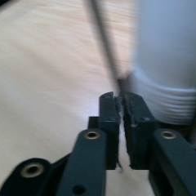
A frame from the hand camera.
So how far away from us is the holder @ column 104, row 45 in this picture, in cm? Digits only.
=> 24.4
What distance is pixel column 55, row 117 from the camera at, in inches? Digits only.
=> 7.7
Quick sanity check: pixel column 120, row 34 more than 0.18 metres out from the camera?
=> yes
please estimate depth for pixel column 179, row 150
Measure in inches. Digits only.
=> 2.3
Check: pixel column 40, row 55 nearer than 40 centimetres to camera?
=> yes
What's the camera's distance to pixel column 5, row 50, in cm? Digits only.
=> 30.4
